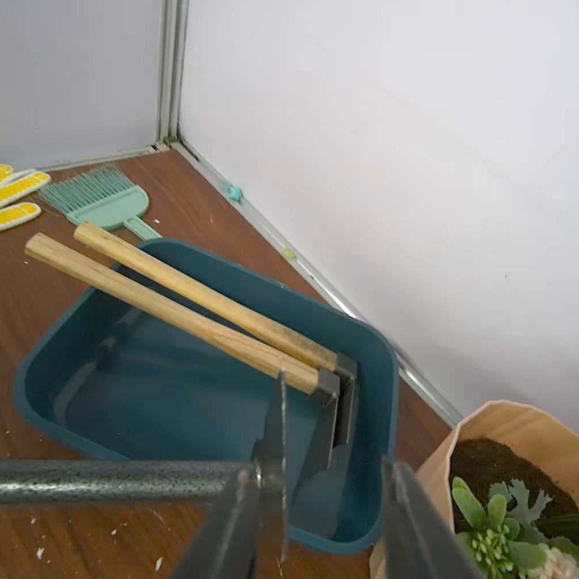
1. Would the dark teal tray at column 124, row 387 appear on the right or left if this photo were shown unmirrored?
Left
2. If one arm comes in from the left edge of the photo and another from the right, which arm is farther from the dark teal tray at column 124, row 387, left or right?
Right
